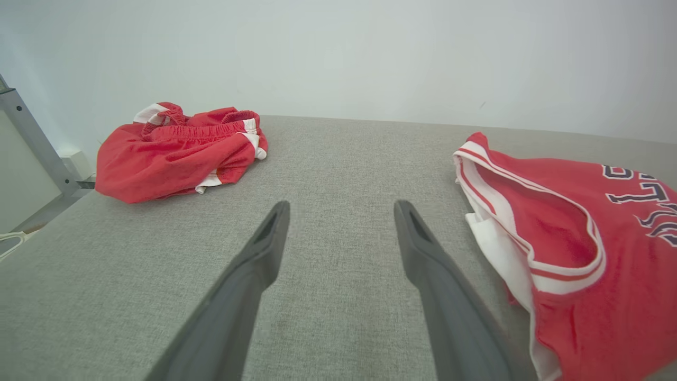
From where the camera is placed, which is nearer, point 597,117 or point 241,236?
point 241,236

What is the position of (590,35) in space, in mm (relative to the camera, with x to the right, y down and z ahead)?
(509, -335, 479)

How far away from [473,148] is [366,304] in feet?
0.564

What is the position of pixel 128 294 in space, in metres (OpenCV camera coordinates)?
(-0.157, 0.070, 0.186)

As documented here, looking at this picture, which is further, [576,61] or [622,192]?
[576,61]

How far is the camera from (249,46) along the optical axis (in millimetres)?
551

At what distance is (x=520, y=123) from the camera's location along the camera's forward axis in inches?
23.21

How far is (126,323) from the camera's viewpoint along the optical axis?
17.2cm

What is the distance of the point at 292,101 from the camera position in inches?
23.96

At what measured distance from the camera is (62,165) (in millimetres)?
664

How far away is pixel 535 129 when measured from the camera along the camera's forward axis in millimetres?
592

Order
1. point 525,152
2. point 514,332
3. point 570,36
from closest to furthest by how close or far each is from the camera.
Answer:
point 514,332 < point 525,152 < point 570,36

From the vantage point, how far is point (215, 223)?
0.235 meters

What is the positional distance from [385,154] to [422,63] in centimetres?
34.0

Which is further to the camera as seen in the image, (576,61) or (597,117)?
(597,117)

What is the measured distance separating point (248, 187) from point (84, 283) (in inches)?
6.11

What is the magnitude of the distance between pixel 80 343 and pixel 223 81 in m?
0.584

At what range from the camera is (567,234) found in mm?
194

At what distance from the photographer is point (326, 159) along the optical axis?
0.318 metres

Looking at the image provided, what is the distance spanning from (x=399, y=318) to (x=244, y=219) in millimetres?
157

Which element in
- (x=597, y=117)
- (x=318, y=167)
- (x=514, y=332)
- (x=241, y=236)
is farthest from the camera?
(x=597, y=117)

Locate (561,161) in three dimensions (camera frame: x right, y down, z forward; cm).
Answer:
(22.0, -3.9, 24.4)

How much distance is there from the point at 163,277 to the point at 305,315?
11.8 centimetres
